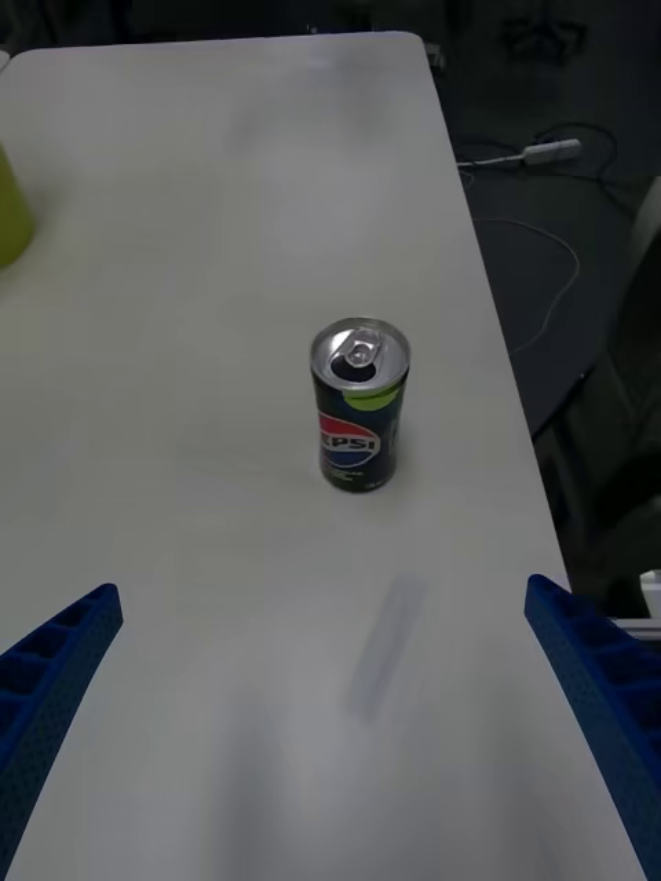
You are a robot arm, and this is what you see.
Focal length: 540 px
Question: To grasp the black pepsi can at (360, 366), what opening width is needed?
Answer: about 4.4 centimeters

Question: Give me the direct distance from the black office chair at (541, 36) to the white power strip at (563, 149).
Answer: about 105.7 centimeters

